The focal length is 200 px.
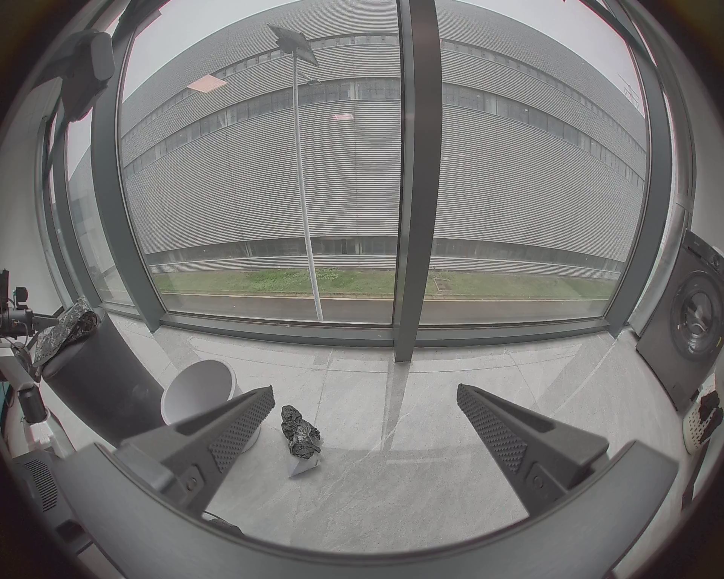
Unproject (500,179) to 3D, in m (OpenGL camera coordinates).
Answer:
(0.460, 0.368, -0.505)

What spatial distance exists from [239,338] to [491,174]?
3.915 feet

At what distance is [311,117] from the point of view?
1.505 feet

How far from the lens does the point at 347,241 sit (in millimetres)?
669

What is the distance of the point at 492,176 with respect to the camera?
50.5 cm

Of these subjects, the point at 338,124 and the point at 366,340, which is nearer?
the point at 338,124

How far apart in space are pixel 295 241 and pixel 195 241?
0.49 metres

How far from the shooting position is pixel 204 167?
0.53 m

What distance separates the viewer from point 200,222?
2.117 feet

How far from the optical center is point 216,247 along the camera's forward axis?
701mm

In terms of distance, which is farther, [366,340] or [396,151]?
[366,340]

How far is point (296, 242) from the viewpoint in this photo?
0.68 metres

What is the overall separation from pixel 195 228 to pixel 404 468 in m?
1.14

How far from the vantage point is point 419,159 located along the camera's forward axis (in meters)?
0.38

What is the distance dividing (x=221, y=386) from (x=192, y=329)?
0.60m

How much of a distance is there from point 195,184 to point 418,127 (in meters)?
0.81

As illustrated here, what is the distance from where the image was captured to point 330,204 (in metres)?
0.61

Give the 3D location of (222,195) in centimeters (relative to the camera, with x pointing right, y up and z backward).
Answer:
(-51.8, 35.7, -58.9)

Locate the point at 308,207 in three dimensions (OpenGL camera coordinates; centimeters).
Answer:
(-17.8, 27.9, -61.3)

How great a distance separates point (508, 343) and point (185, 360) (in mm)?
1456
